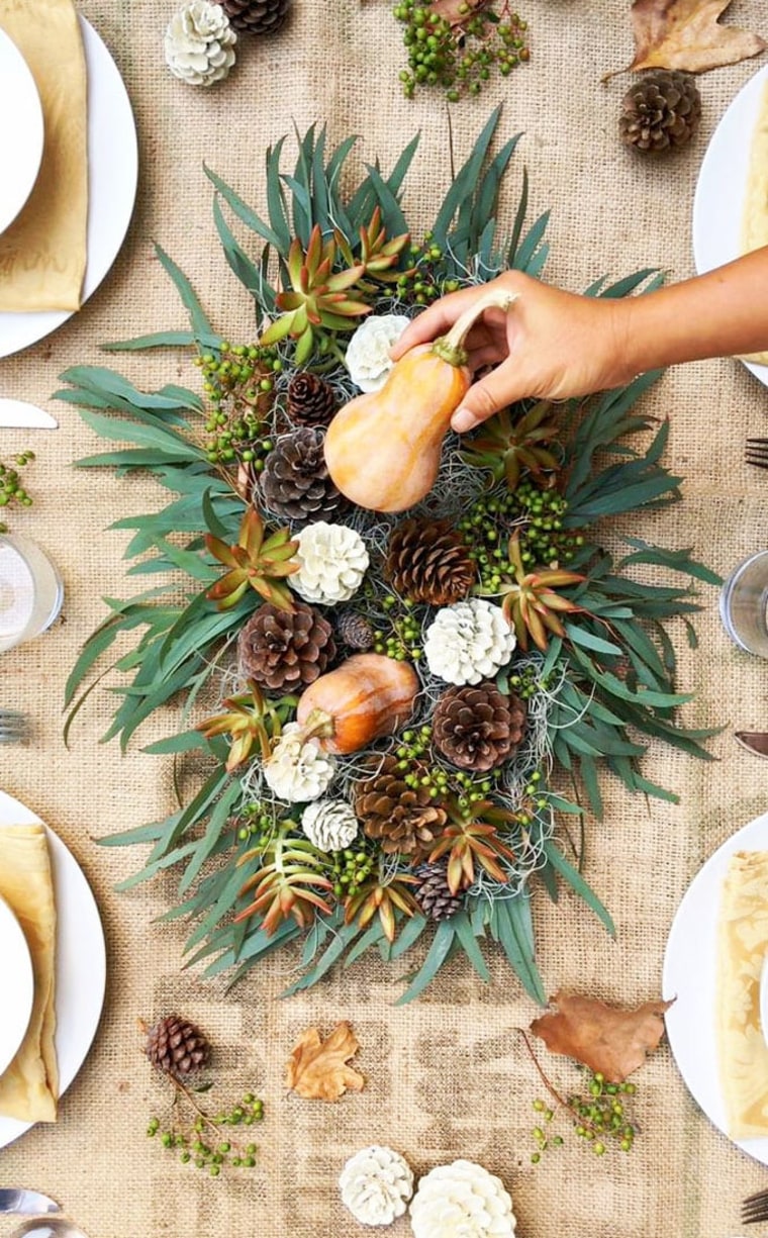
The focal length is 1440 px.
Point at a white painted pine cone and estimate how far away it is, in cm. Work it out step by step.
Position in the image: (468, 642)
Edge pixels: (427, 664), (505, 621)
Span in the image = √((505 - 427)² + (664 - 621)²) = 89 px
Actual span ≈ 6.1 cm
Distance from the camera = focal length · actual span / span in the image = 1440 · 6.1 / 89 = 98.7 cm
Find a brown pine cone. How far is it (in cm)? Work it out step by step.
Position in the image: (398, 811)
Edge pixels: (368, 779), (429, 847)
Span in the image = √((429 - 368)² + (847 - 779)²) = 91 px
Actual span ≈ 6.4 cm
Distance from the camera = focal length · actual span / span in the image = 1440 · 6.4 / 91 = 101.3 cm
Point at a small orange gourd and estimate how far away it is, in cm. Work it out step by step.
Position in the image: (404, 419)
Edge pixels: (352, 501), (493, 291)
Span in the image = √((493 - 352)² + (501 - 291)²) = 253 px
Actual span ≈ 16.2 cm
Distance from the camera = focal length · actual span / span in the image = 1440 · 16.2 / 253 = 92.2 cm
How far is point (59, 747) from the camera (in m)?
1.085
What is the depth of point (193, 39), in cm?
102.1
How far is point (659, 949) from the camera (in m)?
1.090
